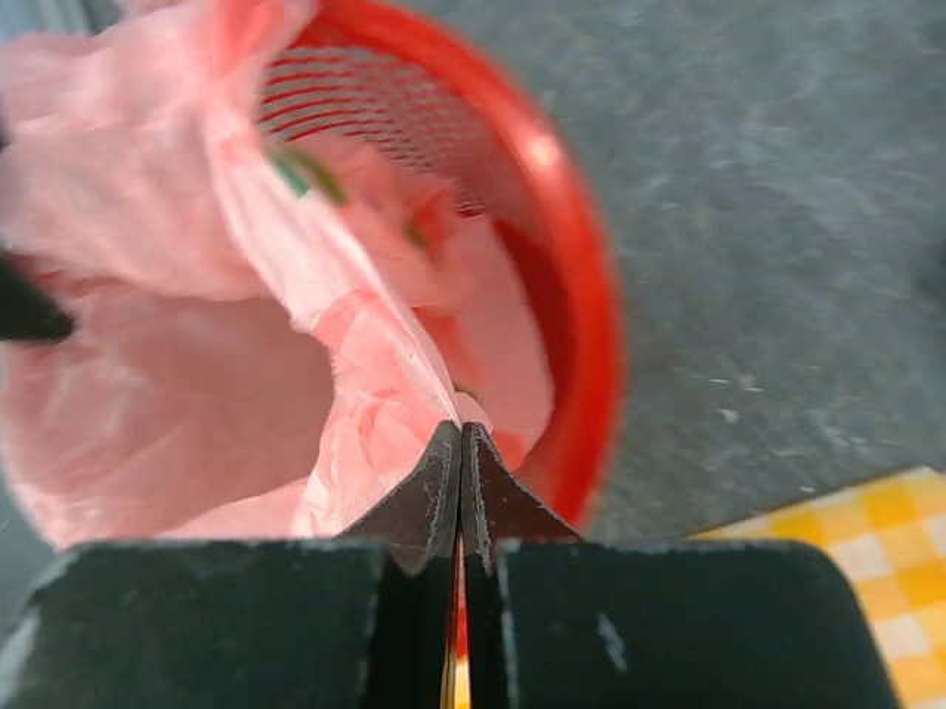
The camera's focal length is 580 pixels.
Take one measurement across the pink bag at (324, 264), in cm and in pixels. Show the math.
True size ≈ 22.1 cm
Edges: (31, 275), (507, 258)
Apparent size = √((507 - 31)² + (275 - 258)²) = 476 px
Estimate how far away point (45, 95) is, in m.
0.193
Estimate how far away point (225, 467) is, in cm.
27.1
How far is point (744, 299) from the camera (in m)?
0.371
